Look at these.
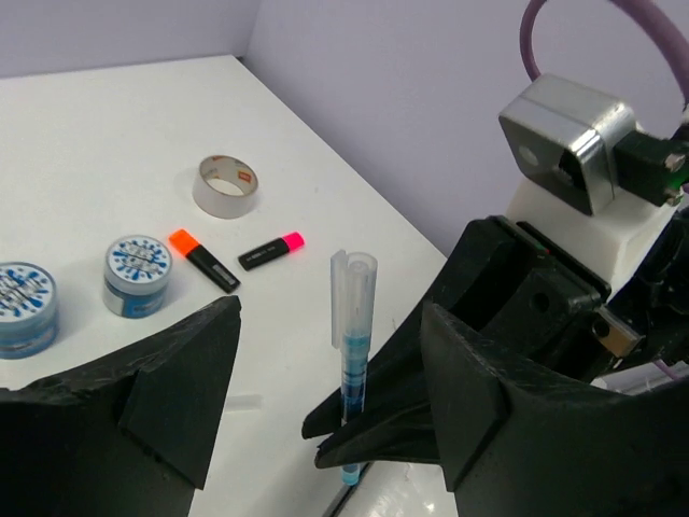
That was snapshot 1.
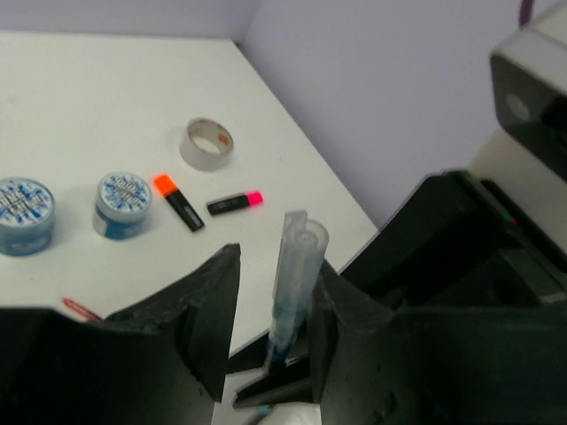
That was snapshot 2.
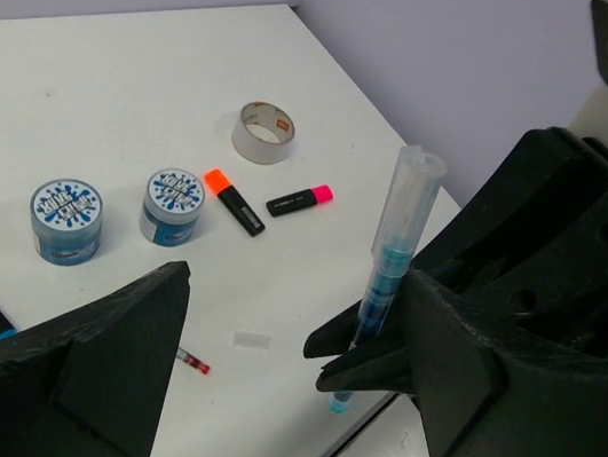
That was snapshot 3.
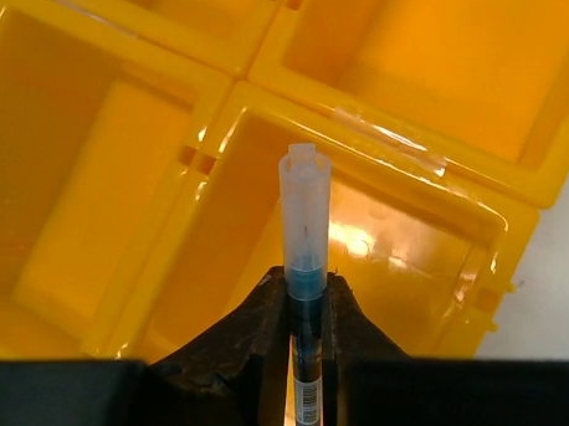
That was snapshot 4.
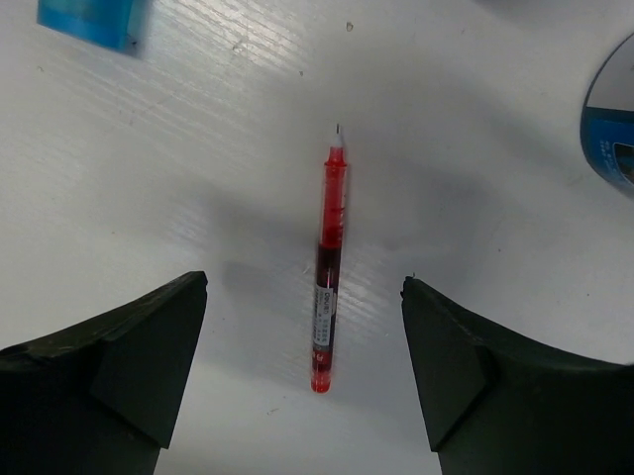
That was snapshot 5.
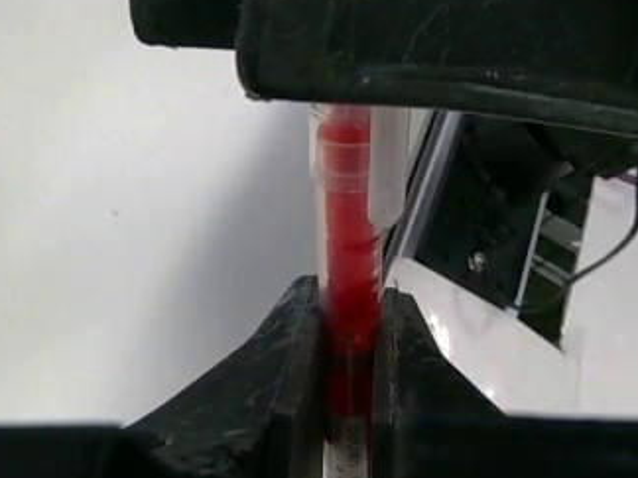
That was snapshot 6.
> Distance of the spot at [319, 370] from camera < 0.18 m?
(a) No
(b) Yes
(b)
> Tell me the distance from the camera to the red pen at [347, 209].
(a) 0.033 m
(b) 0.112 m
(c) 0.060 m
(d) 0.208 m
(b)
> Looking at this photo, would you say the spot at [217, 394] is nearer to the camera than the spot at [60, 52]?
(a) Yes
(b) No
(a)
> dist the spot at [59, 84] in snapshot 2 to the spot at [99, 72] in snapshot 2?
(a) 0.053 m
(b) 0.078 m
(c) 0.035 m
(b)
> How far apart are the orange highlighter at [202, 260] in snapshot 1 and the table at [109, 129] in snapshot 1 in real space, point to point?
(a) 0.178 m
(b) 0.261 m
(b)
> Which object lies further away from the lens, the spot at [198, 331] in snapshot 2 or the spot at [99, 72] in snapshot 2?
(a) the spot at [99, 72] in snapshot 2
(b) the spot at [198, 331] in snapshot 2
(a)
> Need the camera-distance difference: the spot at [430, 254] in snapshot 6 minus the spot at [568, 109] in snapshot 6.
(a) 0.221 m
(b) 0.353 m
(b)
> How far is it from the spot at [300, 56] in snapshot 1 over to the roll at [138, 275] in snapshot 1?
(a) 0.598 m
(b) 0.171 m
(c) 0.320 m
(a)
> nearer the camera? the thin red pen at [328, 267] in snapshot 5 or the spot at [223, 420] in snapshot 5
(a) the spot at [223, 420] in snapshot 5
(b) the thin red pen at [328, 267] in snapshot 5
(b)
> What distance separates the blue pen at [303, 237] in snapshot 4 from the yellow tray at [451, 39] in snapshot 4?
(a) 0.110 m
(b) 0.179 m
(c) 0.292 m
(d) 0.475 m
(b)
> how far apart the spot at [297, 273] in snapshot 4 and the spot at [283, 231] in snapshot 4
0.013 m
